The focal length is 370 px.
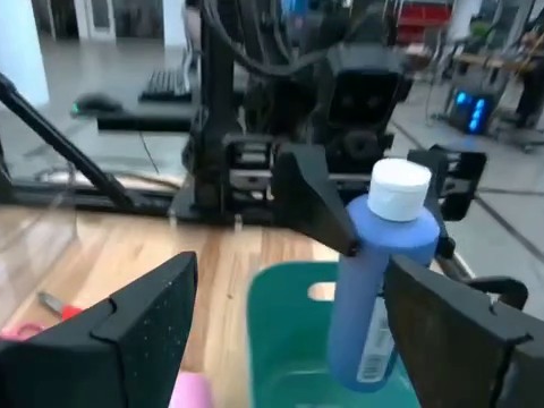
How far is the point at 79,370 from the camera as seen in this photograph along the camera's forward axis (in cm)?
4.7

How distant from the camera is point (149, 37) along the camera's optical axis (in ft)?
16.261

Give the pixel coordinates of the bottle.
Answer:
(376, 288)

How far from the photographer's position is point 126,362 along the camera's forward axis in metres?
0.060

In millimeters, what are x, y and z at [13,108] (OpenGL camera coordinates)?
(-390, 144, -527)

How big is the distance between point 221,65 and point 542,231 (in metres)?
2.730

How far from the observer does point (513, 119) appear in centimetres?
427.0

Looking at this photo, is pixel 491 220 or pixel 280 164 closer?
pixel 280 164

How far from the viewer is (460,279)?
0.509m

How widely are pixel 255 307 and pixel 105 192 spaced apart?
394 mm

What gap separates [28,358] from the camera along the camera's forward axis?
0.038 meters

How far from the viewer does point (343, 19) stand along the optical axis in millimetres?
283

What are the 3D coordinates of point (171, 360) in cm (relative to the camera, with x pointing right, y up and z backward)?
(-2.3, -3.6, -8.3)

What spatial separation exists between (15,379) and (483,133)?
4965 mm

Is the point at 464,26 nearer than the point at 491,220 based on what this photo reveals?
No

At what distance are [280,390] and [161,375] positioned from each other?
30.3 cm

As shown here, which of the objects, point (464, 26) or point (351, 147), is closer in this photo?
point (351, 147)

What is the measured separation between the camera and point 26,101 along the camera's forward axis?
21.05 inches
